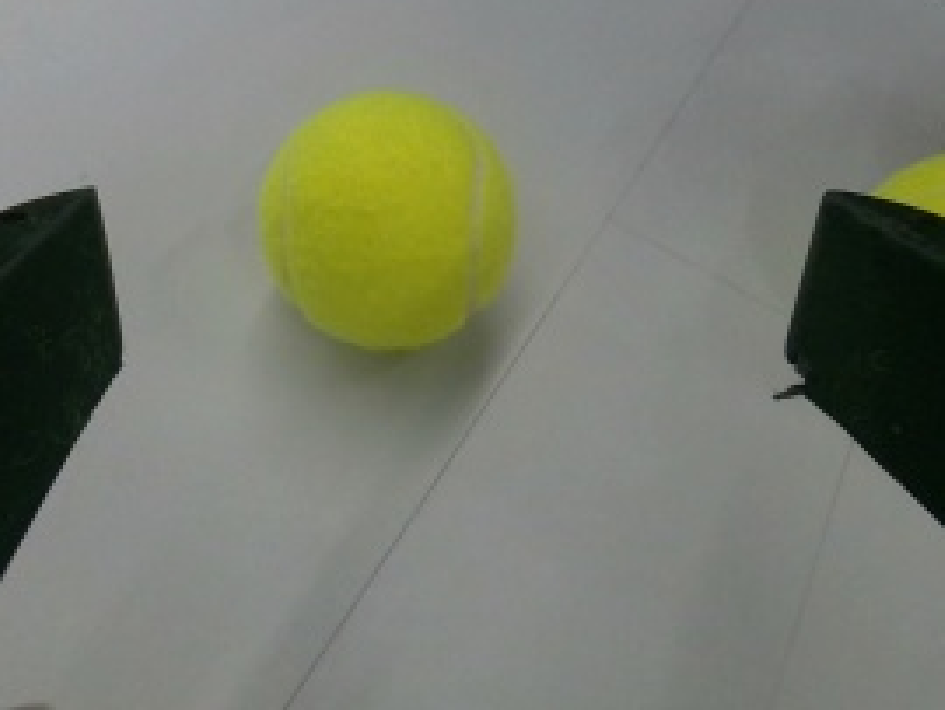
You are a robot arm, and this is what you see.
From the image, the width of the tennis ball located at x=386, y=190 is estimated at 6.2 cm.
